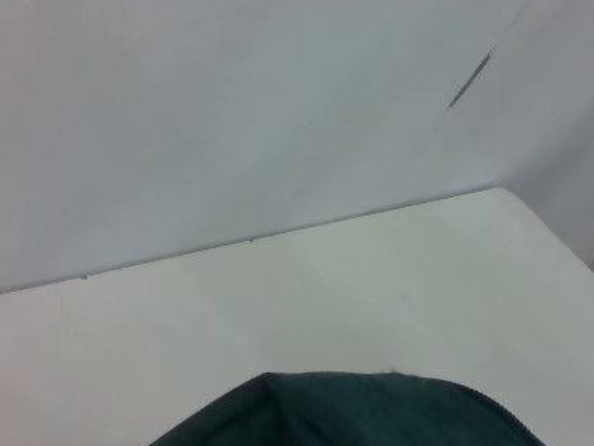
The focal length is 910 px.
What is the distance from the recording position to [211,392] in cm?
46.0

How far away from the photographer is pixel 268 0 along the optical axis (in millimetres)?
392

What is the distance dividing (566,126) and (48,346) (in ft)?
1.87

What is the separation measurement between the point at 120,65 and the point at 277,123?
0.432ft

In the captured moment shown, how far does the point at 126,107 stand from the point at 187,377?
14.7 cm

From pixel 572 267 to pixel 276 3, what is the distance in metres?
0.50

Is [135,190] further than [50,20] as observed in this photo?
Yes

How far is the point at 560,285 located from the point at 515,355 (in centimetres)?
14.2

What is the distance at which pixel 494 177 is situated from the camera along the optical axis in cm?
81.8

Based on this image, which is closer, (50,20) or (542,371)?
(50,20)

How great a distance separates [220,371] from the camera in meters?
0.47

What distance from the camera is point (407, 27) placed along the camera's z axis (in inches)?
19.38

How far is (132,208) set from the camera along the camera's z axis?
45.0 centimetres

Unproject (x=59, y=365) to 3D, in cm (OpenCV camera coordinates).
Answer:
(-11.0, 6.6, 42.1)

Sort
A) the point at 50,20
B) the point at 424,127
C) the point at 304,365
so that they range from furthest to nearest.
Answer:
the point at 424,127
the point at 304,365
the point at 50,20

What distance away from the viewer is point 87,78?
1.166 feet

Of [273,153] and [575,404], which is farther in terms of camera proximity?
[575,404]

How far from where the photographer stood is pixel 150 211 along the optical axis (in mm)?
465

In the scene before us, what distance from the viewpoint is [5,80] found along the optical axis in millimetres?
328

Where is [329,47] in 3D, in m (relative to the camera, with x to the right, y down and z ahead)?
(0.016, -0.086, 0.455)

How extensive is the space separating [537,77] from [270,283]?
0.28 m

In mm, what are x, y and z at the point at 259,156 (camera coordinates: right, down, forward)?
(-20, -36, 495)

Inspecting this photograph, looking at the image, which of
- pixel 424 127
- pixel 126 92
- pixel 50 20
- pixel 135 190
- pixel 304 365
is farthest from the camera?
pixel 424 127
